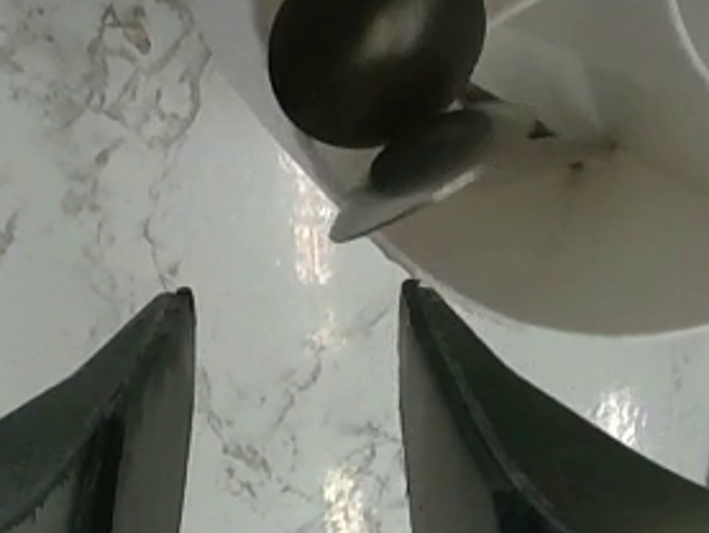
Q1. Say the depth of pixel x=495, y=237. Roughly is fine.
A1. 7 inches or so.

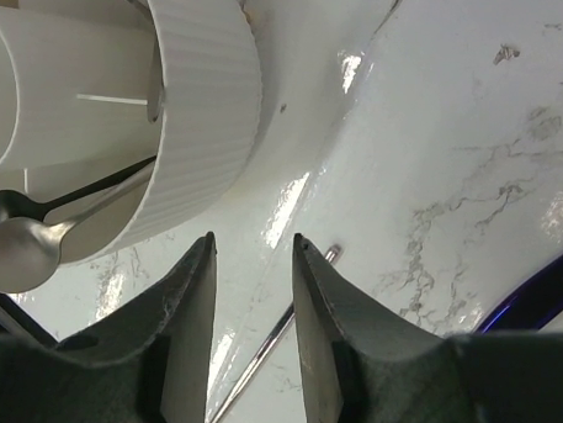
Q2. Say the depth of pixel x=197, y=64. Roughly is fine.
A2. 7 inches or so.

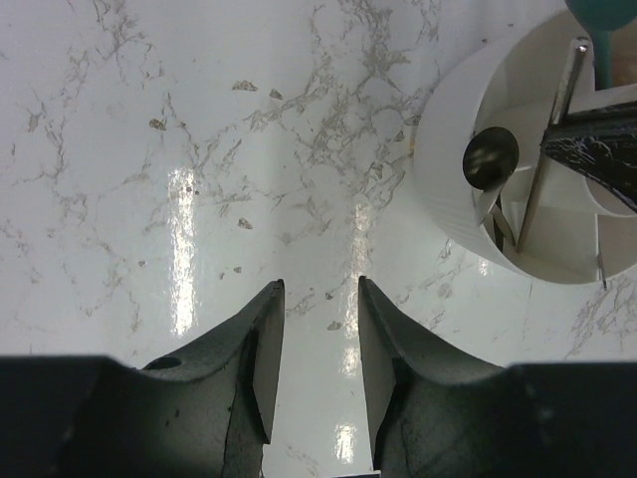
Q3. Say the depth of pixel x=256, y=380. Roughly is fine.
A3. 3 inches or so.

